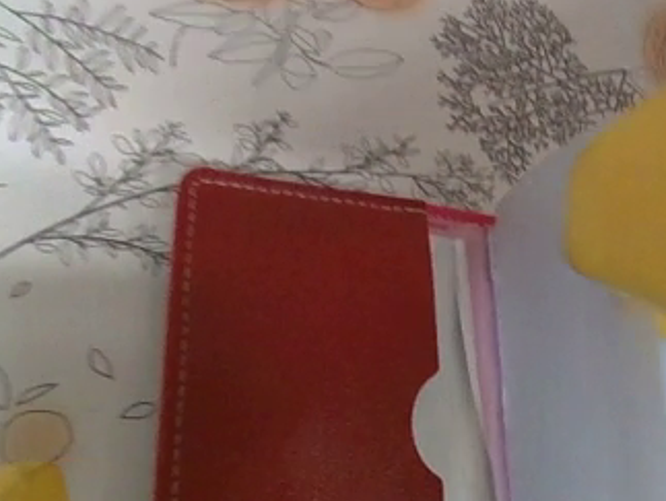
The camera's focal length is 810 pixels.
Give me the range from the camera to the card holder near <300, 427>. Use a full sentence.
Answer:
The camera depth at the card holder near <300, 427> is 16.3 cm.
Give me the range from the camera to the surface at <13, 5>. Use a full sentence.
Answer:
The camera depth at the surface at <13, 5> is 18.5 cm.
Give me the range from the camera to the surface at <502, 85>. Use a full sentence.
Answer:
The camera depth at the surface at <502, 85> is 21.7 cm.
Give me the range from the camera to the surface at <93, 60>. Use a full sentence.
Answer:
The camera depth at the surface at <93, 60> is 18.7 cm.
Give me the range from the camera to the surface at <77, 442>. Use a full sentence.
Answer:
The camera depth at the surface at <77, 442> is 16.2 cm.
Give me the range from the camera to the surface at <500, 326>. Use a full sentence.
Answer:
The camera depth at the surface at <500, 326> is 18.9 cm.
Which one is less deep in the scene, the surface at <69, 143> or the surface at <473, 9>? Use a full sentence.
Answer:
When the surface at <69, 143> and the surface at <473, 9> are compared by distance to the camera, the closer is the surface at <69, 143>.
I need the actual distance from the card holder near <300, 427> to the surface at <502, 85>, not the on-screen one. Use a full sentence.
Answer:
The distance from the card holder near <300, 427> to the surface at <502, 85> is 11.1 cm.
